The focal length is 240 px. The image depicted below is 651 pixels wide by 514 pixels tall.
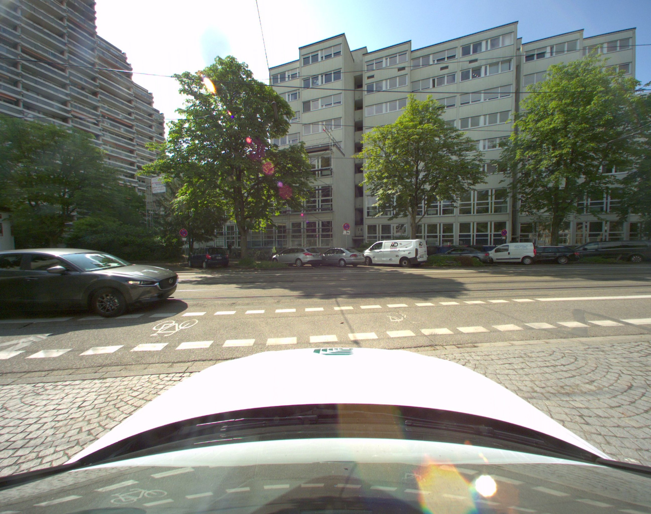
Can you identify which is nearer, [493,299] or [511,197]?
[493,299]

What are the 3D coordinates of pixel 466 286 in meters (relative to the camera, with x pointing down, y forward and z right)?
(1.09, 8.79, 4.92)

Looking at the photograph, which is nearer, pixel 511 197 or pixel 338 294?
pixel 338 294

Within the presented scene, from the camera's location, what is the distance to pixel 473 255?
736 inches

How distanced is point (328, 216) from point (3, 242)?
78.5 ft

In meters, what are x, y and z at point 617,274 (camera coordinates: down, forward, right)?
(0.89, 11.80, 13.93)

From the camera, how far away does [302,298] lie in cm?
712

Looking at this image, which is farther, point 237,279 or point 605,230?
point 605,230

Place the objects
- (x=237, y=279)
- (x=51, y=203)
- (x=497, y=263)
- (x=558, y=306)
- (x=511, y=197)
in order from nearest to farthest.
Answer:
1. (x=558, y=306)
2. (x=237, y=279)
3. (x=51, y=203)
4. (x=497, y=263)
5. (x=511, y=197)

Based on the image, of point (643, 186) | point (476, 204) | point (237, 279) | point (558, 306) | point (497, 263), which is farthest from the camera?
point (476, 204)

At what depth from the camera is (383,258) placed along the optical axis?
18041mm

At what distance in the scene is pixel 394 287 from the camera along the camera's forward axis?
8.61m

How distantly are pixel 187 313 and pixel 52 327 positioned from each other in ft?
7.78

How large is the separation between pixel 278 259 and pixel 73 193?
1651cm

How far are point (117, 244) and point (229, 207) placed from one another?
10.2 m

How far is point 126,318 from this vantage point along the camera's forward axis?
214 inches

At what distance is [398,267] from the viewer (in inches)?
664

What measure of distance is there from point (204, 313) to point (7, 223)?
22.0m

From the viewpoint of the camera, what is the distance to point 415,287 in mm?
8579

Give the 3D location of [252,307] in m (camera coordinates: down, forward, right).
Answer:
(1.31, 6.20, -1.98)

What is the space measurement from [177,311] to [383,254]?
1439 centimetres

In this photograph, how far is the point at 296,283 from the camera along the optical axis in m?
9.70

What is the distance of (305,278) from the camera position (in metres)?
11.5
